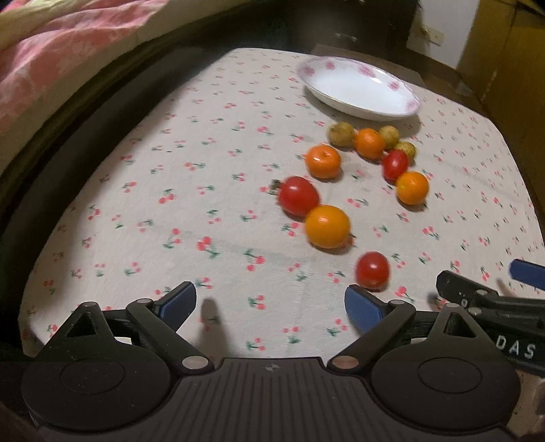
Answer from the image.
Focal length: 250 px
The width across the large orange @ (326, 223) works out to 3.5 cm.
Out of the large orange @ (326, 223) and the white flower-rimmed dish @ (354, 88), the one further from the camera is the white flower-rimmed dish.
The cherry-print cloth @ (180, 204) lies at a distance from the large orange @ (326, 223) of about 12.5 cm.
